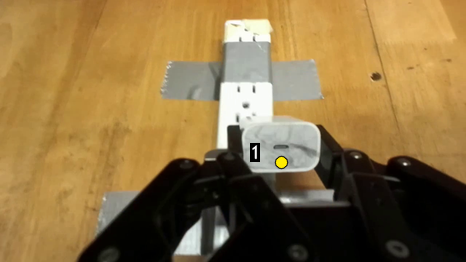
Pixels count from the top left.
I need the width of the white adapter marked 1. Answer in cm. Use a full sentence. Side to side, the width of the white adapter marked 1 is about 2.9cm.
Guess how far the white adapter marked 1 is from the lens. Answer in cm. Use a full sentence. The depth of the white adapter marked 1 is 14.9cm.
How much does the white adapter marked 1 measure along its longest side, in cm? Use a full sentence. The maximum extent of the white adapter marked 1 is roughly 4.3cm.
